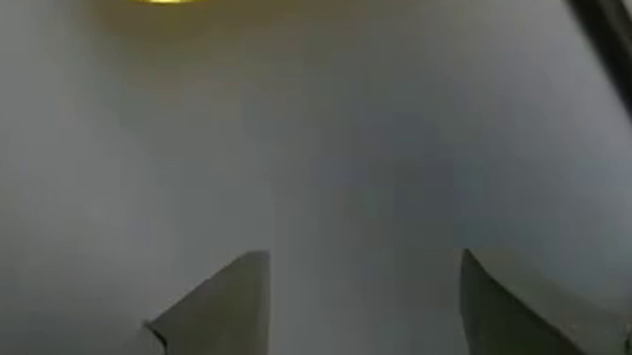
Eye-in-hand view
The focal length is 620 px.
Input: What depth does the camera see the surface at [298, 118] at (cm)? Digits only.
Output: 26.0
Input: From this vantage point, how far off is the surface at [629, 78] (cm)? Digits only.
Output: 32.4
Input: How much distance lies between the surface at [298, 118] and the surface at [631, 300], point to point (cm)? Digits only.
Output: 18.7
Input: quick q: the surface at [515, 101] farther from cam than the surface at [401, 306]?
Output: yes
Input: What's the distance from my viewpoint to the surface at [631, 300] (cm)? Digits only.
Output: 30.3
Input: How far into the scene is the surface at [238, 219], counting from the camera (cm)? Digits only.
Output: 24.2
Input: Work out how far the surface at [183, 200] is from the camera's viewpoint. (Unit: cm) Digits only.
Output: 23.6
